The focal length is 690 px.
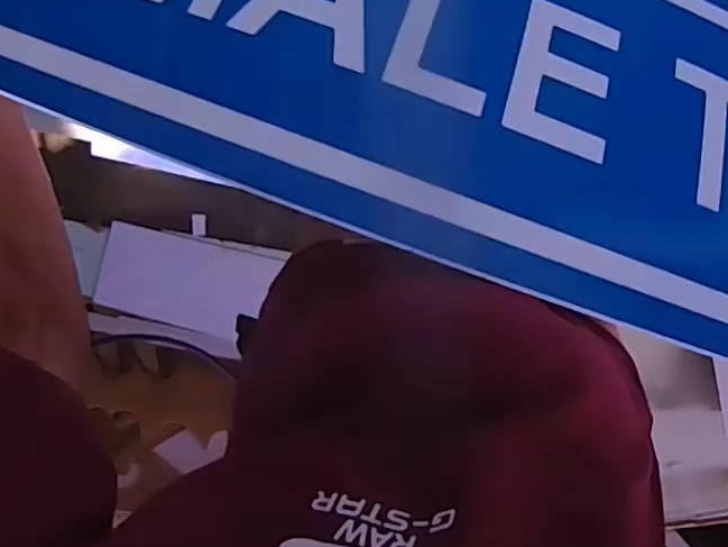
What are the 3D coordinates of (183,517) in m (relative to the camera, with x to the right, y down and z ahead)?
(-0.074, 0.103, 0.268)

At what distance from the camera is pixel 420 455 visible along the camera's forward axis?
0.316 metres

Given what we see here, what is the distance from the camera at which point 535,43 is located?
0.961 ft

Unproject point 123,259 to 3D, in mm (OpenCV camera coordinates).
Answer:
(-514, -25, 1415)

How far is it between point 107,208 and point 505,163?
1259 millimetres

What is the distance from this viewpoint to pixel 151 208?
140.0cm

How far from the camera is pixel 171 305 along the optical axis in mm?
1409

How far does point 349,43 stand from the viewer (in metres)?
0.280

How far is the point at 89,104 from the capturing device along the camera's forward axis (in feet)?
0.840

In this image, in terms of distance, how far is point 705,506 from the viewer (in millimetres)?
1189

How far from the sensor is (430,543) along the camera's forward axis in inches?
10.33

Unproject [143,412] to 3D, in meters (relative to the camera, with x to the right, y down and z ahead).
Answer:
(-0.413, 0.268, 1.244)

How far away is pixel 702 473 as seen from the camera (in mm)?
1221
